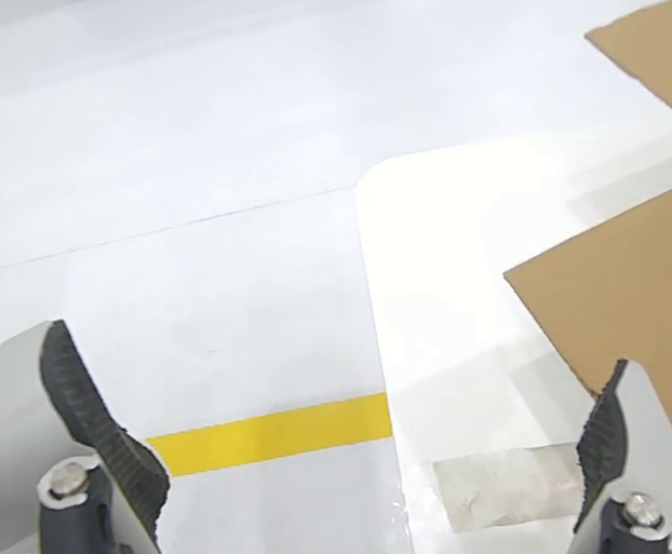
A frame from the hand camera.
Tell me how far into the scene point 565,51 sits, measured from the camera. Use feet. Roughly 5ft from the viewpoint.
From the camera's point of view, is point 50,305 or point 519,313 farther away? That's point 50,305.
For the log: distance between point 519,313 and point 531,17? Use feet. Just about 5ft.
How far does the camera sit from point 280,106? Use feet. Roughly 5ft.
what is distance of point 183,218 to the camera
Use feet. 5ft.
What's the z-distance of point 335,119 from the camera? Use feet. Depth: 5ft.
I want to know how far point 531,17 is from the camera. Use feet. Approximately 6ft.
